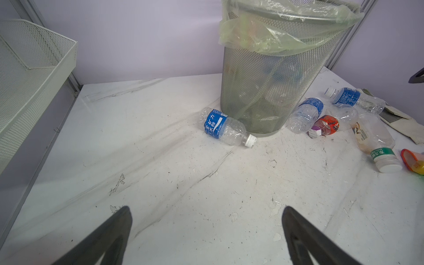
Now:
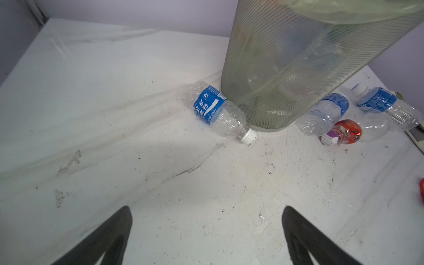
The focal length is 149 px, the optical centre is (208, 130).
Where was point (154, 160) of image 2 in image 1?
[180, 172]
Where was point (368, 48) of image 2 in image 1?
[310, 65]
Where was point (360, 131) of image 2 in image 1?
[336, 122]
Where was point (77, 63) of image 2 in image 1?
[109, 112]
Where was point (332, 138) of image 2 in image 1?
[316, 131]
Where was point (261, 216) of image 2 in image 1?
[274, 201]
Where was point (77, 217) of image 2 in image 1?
hidden
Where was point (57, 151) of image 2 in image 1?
[106, 177]
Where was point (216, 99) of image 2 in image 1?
[221, 117]
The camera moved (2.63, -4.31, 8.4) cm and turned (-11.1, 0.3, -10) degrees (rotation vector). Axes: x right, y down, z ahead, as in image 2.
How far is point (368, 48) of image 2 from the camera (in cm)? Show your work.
Match in image 1: (310, 65)
Lens distortion: small, but non-square pixels can throw off triangulation
Depth ≈ 17.4 cm
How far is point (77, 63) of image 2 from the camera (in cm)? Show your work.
Match in image 1: (109, 112)
Lens distortion: small
With the camera's turn undone = (109, 112) rotated by (11.1, -0.3, 10) degrees = (110, 63)
Disparity in x = 110 - 77 = 33 px
Pixels from centre = 110 - 208 = -98 px
Depth = (focal length * move right - pixels from centre * move ahead) / disparity = (149 * 2.63 - (-98) * 8.4) / 33 = (391.87 - (-823.2)) / 33 = 1215.07 / 33 = 36.8 cm
